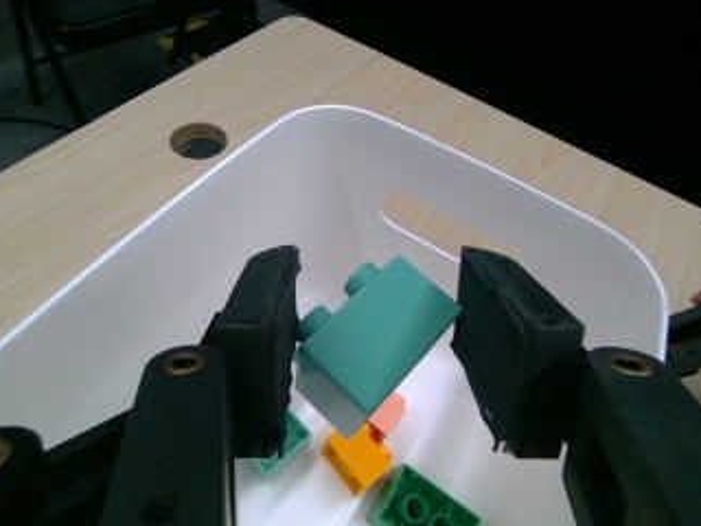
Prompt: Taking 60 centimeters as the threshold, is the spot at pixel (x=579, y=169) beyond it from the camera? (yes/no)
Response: no

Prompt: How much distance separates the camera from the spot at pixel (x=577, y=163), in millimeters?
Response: 483 millimeters

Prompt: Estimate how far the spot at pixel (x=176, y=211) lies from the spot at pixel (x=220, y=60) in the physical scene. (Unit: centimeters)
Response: 38.0 centimeters

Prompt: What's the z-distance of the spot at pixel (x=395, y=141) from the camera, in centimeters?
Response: 23.3 centimeters

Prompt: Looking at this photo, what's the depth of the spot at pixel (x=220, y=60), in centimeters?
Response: 50.0 centimeters

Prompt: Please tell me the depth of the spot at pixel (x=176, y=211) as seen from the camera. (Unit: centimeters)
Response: 18.2 centimeters

